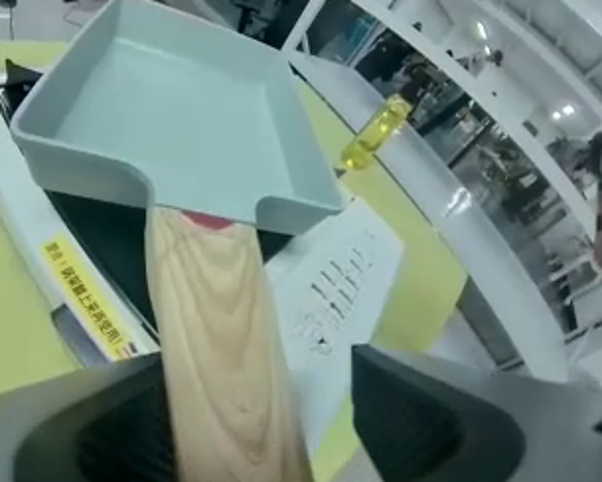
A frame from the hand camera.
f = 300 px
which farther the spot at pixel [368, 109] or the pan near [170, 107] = spot at pixel [368, 109]
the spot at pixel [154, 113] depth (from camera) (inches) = 5.2
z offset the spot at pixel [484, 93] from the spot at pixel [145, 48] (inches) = 24.0
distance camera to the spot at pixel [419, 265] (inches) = 18.4
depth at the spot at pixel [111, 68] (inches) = 4.9
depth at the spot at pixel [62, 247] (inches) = 4.9
